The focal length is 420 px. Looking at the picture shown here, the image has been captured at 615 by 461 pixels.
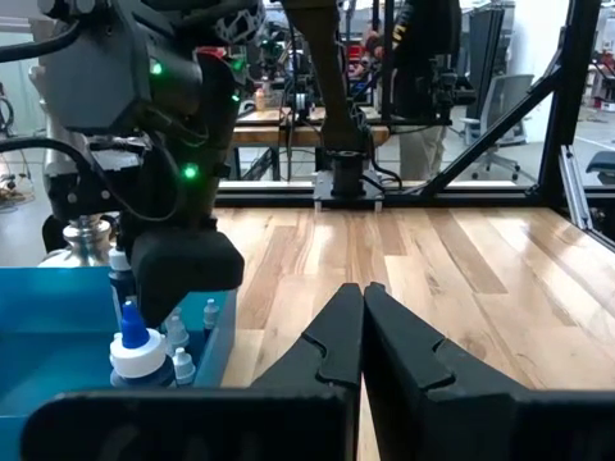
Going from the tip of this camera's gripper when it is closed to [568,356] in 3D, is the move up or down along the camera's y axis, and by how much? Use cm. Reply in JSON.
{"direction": "down", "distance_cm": 9.1}

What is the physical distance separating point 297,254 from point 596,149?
12.637 feet

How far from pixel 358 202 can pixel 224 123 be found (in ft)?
1.771

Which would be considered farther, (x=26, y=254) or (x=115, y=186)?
(x=26, y=254)

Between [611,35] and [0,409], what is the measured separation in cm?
533.2

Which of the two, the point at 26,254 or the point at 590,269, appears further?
the point at 26,254

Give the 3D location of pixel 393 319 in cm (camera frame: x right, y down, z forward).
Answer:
(1.7, 1.8, 8.1)

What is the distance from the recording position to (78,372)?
381mm

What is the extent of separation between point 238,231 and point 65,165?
438 mm

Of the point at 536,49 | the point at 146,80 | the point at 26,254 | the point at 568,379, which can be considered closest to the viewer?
the point at 146,80

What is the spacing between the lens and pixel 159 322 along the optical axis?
0.252m

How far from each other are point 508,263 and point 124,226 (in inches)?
19.01

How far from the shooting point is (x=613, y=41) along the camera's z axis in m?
3.980

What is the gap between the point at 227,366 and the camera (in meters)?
0.373

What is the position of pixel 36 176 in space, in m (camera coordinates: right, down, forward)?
(-2.774, -0.558, 4.373)

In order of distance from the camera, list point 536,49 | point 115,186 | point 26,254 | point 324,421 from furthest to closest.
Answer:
point 536,49 > point 26,254 > point 115,186 > point 324,421

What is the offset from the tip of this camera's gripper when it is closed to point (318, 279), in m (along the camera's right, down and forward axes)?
(-0.001, 0.043, 0.420)

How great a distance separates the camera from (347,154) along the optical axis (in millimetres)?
758

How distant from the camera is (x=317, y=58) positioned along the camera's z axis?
58.1 cm

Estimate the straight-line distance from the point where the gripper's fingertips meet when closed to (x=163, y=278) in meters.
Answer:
0.170

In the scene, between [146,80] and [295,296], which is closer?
[146,80]

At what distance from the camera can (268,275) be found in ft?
1.787

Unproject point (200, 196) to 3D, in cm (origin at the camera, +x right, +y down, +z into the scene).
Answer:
(-6.9, -2.2, 27.3)

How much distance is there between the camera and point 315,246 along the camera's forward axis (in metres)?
0.633

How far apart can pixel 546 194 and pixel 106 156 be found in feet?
2.666

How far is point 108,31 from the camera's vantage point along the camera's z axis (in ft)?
0.691

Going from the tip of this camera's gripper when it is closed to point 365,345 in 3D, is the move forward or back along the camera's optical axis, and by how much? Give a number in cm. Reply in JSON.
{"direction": "back", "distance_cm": 2.3}
